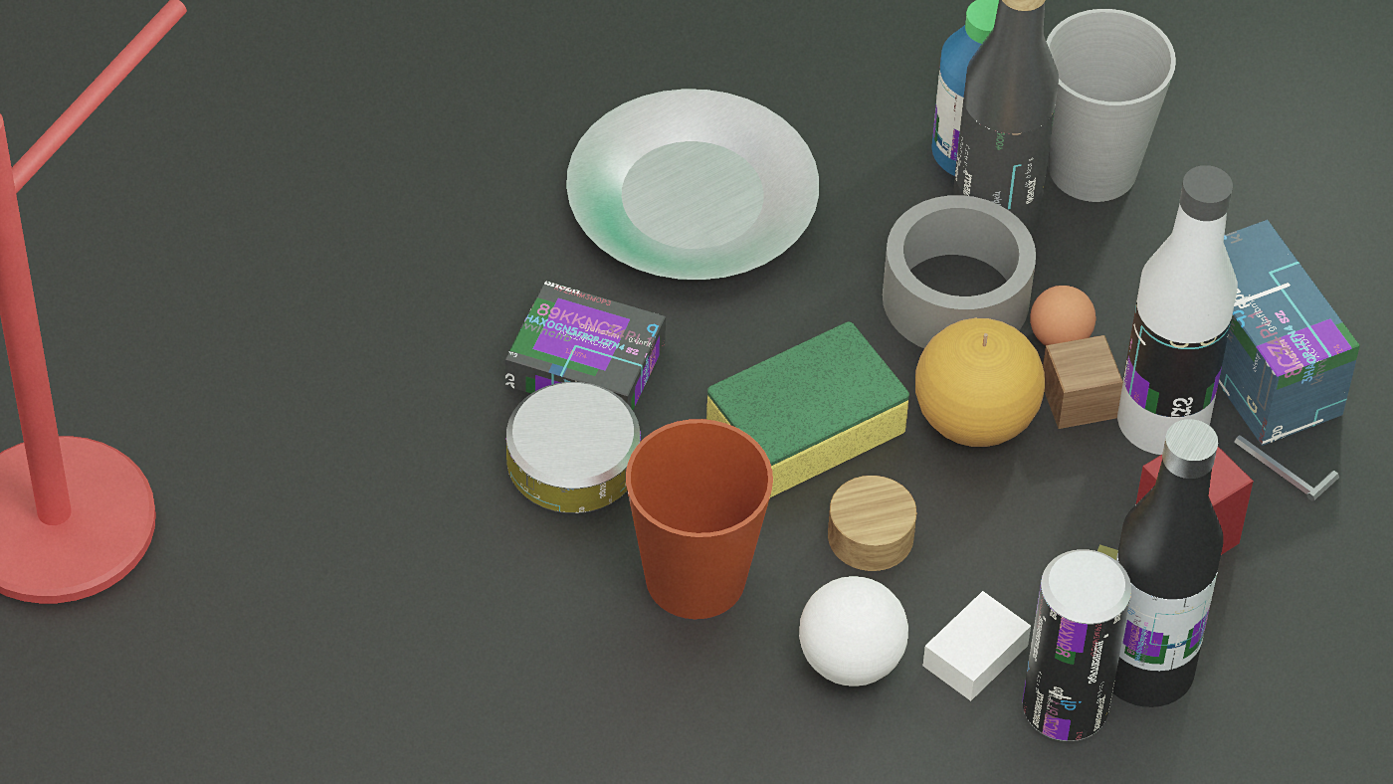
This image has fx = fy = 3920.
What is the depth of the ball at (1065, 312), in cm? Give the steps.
True size ~ 4.2 cm
Endpoints: (1029, 319), (1093, 308)
Size in the image = sqrt((1093 - 1029)**2 + (319 - 308)**2) = 65 px
Depth = focal length * true size / size in the image = 3920 * 4.2 / 65 = 253.3 cm
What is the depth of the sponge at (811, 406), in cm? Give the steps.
True size ~ 10.4 cm
Endpoints: (751, 436), (890, 369)
Size in the image = sqrt((890 - 751)**2 + (436 - 369)**2) = 154 px
Depth = focal length * true size / size in the image = 3920 * 10.4 / 154 = 264.7 cm
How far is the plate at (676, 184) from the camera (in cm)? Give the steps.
True size ~ 16.9 cm
Endpoints: (567, 184), (818, 184)
Size in the image = 818 - 567 = 251 px
Depth = focal length * true size / size in the image = 3920 * 16.9 / 251 = 263.9 cm
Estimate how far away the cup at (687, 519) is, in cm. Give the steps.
True size ~ 12.3 cm
Endpoints: (662, 607), (715, 421)
Size in the image = sqrt((715 - 662)**2 + (607 - 421)**2) = 193 px
Depth = focal length * true size / size in the image = 3920 * 12.3 / 193 = 249.8 cm
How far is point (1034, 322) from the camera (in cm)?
255.8
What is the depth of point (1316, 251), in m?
2.634
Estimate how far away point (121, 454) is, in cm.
249.1
